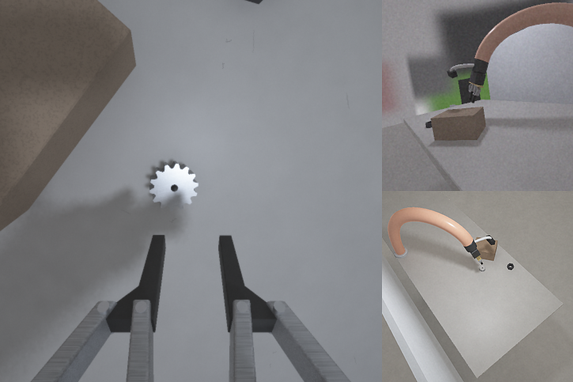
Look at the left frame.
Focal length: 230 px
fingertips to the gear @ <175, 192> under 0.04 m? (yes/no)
no
